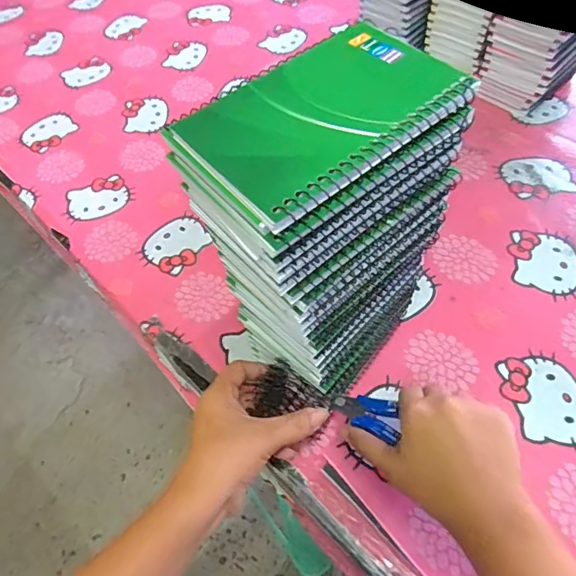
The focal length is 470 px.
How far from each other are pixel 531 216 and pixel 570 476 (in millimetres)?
291

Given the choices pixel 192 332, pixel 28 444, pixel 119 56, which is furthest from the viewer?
pixel 28 444

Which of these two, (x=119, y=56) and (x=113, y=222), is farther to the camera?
(x=119, y=56)

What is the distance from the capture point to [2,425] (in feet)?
4.381

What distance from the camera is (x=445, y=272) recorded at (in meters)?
0.511

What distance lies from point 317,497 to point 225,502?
10.7 centimetres

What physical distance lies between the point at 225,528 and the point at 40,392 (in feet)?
2.259

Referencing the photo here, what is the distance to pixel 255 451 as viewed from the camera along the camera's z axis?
0.330m

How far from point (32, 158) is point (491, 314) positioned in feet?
2.100

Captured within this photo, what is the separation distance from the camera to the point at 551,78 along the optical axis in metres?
0.595

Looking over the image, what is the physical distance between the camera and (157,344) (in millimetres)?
487

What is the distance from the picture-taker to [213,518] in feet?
1.026

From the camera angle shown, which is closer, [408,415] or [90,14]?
[408,415]

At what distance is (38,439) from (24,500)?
0.156 m

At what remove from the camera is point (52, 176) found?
639mm

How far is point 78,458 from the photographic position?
51.17 inches

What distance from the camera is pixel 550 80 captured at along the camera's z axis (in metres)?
0.600

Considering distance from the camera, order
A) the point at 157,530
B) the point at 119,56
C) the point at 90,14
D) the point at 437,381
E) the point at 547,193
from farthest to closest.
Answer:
the point at 90,14
the point at 119,56
the point at 547,193
the point at 437,381
the point at 157,530

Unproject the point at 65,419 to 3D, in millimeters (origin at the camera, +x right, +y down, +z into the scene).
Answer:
(-637, 377, 1340)

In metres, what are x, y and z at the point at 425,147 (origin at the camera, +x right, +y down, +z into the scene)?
(0.067, -0.068, 0.228)

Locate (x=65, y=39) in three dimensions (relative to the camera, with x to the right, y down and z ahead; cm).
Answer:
(-41.0, -45.6, 86.1)

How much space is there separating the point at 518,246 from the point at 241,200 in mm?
420
